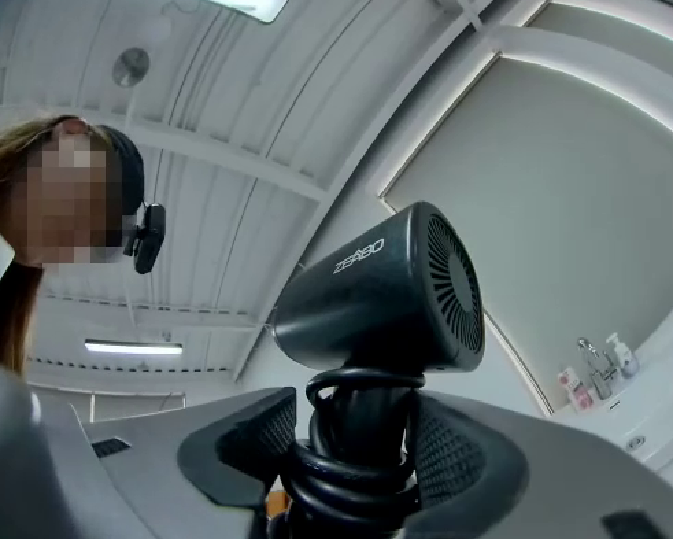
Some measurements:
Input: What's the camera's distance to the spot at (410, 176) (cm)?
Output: 162.4 cm
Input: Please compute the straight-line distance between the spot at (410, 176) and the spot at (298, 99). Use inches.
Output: 43.4 in
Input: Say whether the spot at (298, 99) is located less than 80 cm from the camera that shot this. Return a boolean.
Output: False
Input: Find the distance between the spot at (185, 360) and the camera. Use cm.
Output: 319.6 cm
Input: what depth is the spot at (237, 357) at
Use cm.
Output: 371.0 cm
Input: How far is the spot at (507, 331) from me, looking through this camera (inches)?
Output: 34.9 in
